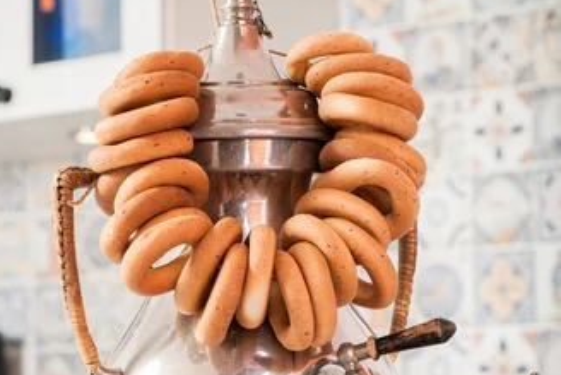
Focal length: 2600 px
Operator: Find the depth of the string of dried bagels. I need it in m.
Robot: approx. 1.57 metres
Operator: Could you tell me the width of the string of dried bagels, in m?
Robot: approx. 0.20 metres
